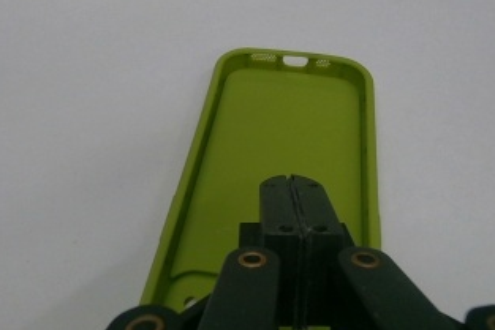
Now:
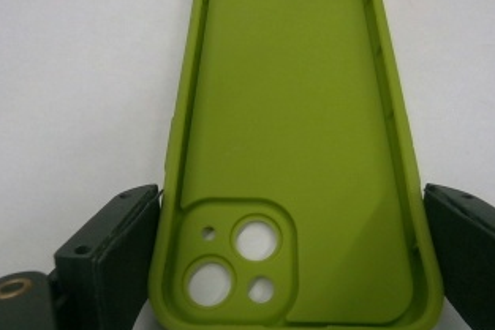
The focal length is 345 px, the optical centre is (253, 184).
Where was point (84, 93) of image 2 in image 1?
[400, 177]
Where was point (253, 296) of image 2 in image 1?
out of view
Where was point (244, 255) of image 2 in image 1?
out of view
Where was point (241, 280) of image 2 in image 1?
out of view
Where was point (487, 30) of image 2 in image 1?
out of view
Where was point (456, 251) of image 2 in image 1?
on the gripper
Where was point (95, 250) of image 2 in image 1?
on the gripper
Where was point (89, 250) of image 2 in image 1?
on the gripper
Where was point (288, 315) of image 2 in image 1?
out of view
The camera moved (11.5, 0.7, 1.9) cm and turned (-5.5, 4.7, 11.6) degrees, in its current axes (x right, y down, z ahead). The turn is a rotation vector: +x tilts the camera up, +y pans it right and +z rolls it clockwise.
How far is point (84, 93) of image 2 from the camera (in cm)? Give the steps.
In image 1: (400, 177)
Lens distortion: small
Corrected for the turn = (400, 177) rotated by (5.5, -4.7, -11.6) degrees = (362, 119)
Disparity in x = 362 - 84 = 278 px
Pixels from centre = 362 - 253 = 109 px
Depth = (focal length * move right - pixels from centre * move ahead) / disparity = (345 * 11.5 - 109 * 1.9) / 278 = (3967.5 - 207.1) / 278 = 3760.4 / 278 = 13.5 cm
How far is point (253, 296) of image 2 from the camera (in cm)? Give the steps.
In image 1: out of view, so can't triangulate
Depth ≈ 8.4 cm
